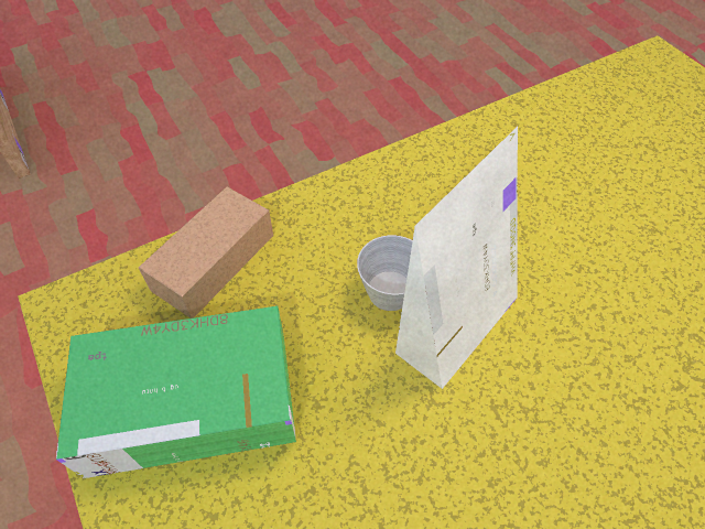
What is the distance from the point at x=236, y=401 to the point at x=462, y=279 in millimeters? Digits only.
183
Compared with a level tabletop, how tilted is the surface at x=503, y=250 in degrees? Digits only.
74
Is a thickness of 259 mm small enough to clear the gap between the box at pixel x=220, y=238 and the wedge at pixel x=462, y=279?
no
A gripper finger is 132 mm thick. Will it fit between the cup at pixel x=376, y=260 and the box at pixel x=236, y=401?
no
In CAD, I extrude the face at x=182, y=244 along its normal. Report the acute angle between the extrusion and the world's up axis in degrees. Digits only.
0
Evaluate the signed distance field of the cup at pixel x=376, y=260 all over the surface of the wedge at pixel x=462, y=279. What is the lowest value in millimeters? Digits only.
11
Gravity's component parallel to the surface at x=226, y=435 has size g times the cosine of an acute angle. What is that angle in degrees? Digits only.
1
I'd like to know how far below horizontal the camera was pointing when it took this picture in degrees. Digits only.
55
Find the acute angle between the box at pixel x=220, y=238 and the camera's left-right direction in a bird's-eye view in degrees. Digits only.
56
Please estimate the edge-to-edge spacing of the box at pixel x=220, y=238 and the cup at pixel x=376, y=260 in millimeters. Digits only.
97
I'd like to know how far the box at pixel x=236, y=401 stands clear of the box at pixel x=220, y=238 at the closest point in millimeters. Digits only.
28
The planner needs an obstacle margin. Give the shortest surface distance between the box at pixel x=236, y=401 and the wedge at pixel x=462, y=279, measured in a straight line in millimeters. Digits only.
91
